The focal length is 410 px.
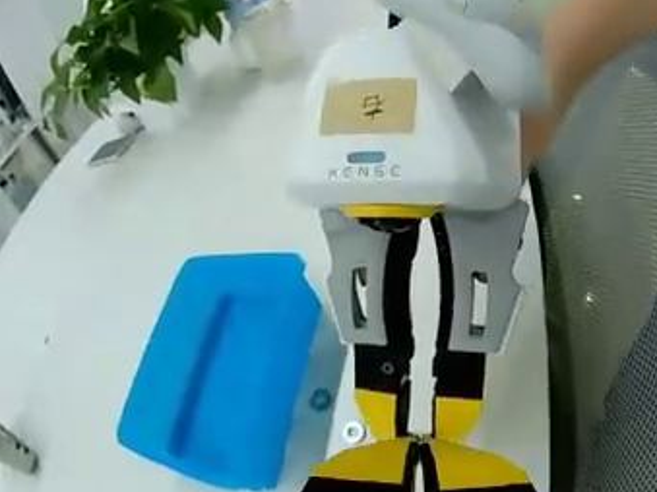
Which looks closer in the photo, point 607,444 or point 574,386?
point 607,444

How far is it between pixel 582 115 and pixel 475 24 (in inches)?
10.56

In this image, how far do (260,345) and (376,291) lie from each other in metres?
0.180

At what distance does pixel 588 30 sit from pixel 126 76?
2.135 ft

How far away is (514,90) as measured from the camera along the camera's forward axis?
0.082m

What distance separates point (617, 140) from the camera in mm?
236

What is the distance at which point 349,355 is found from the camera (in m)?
0.291

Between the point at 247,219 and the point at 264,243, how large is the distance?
5.0 cm

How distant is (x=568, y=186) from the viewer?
11.48 inches

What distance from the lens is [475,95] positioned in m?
0.094

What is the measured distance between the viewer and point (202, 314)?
1.140 ft

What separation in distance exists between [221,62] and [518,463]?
973 millimetres

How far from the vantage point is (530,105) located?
0.085 m

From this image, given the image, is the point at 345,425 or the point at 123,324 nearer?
the point at 345,425

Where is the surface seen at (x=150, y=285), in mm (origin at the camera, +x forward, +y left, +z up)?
(438, 207, -45)

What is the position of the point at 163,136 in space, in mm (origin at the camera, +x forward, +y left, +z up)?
(715, 320, 199)

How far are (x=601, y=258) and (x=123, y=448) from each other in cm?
43.1

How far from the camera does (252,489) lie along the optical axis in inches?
8.94

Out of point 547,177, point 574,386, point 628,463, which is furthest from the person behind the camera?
point 547,177

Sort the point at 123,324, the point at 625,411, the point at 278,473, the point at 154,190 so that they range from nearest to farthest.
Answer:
the point at 625,411 → the point at 278,473 → the point at 123,324 → the point at 154,190

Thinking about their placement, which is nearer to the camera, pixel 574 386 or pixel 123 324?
pixel 574 386

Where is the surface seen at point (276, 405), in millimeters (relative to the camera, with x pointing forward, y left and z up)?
(257, 38, -105)

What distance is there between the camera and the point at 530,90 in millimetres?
82
